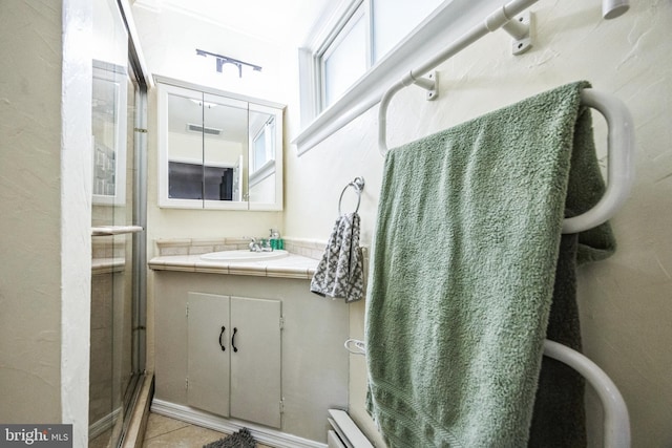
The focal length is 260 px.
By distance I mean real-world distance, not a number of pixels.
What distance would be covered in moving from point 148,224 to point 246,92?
1149 mm

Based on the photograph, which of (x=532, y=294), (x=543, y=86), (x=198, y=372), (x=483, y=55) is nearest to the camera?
(x=532, y=294)

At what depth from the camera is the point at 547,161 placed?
347 millimetres

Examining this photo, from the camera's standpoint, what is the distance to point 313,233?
1586 mm

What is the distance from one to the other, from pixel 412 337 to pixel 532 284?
0.27 metres

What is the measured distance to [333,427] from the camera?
3.52ft

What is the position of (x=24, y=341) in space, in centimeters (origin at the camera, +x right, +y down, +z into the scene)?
(-54, 20, 45)

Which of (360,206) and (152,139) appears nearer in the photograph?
(360,206)

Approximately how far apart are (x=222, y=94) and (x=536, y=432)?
7.17ft

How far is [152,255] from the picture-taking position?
164cm

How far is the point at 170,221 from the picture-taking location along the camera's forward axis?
5.61 feet

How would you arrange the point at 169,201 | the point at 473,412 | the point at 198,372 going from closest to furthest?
the point at 473,412
the point at 198,372
the point at 169,201

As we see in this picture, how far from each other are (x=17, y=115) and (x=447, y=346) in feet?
2.74

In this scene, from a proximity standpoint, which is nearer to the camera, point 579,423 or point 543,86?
point 579,423

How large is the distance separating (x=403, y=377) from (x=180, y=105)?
201 cm

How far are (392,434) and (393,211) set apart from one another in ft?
1.64

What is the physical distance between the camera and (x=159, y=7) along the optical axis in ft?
5.55

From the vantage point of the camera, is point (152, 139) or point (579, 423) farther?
point (152, 139)

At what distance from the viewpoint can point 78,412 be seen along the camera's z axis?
1.66 feet

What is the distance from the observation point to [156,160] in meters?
1.67

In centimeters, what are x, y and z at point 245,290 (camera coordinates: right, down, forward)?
(-43, 32, 123)

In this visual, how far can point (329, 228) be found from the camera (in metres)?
1.40

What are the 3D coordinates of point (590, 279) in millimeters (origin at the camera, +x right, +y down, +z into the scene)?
(439, 96, 446)
